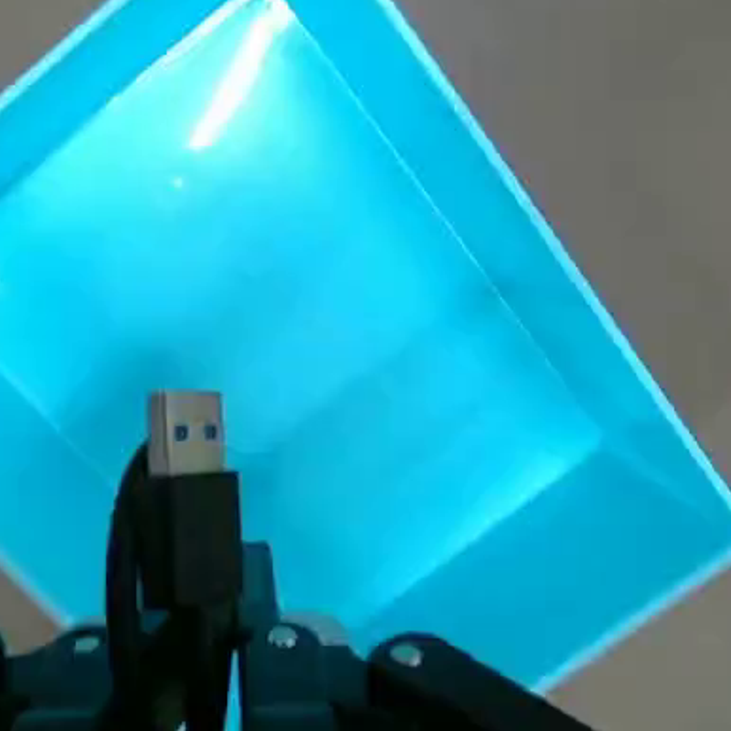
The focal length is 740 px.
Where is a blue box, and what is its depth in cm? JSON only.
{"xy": [241, 194], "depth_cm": 35.4}
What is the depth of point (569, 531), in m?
0.369
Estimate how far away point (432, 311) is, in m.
0.373
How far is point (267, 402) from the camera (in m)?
0.378
